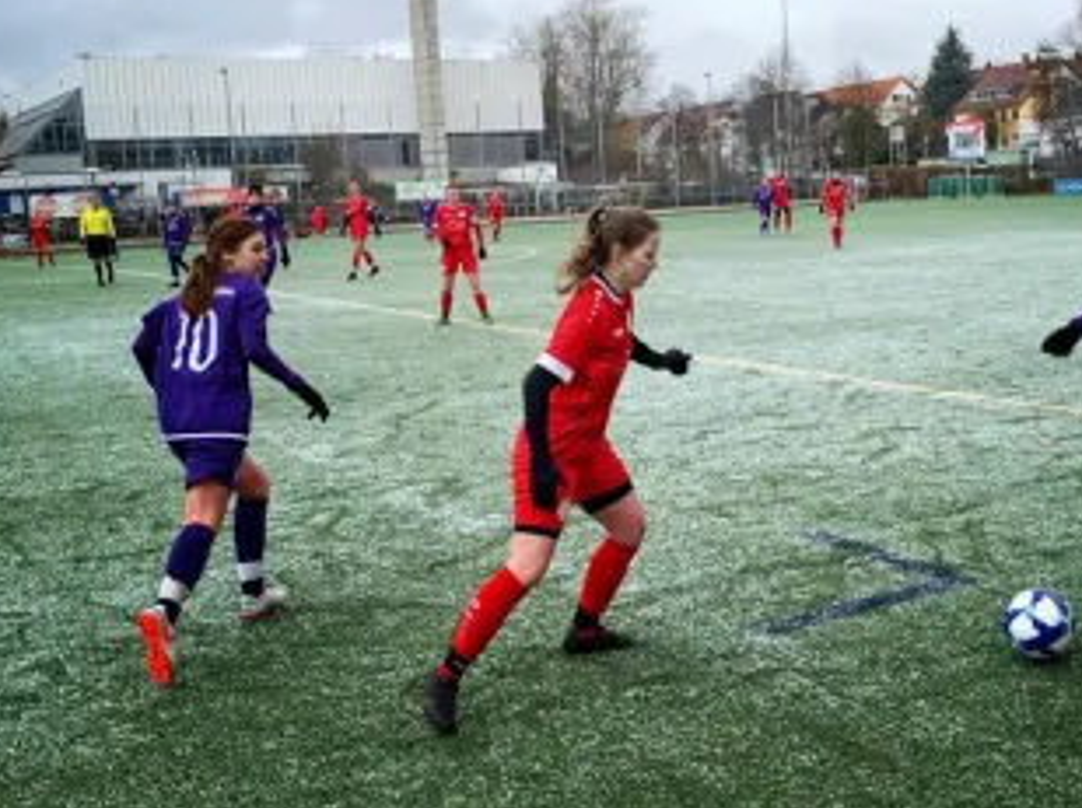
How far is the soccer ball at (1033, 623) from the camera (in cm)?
457.4
